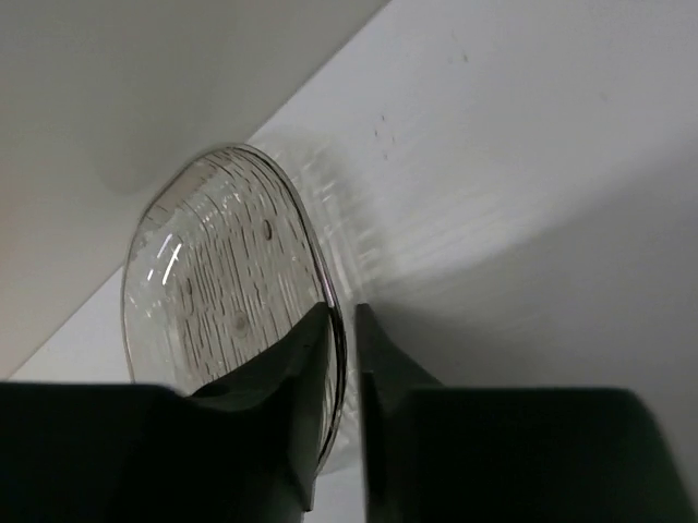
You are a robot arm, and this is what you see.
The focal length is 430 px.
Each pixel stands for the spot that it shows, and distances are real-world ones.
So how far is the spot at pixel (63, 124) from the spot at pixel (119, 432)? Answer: 15.7 centimetres.
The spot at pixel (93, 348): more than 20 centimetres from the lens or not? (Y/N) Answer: Y.
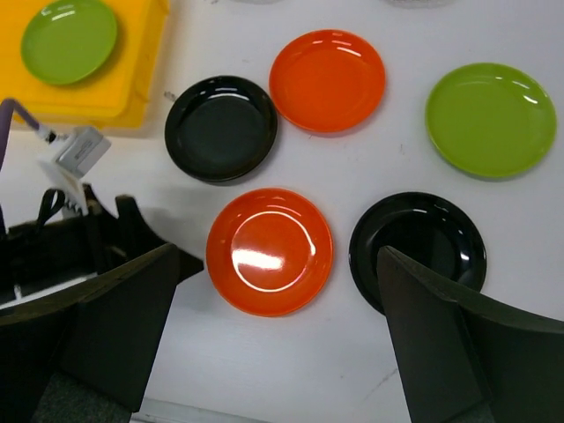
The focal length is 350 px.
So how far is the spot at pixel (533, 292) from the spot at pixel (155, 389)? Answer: 44.3 centimetres.
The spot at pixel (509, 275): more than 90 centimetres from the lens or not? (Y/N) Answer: N.
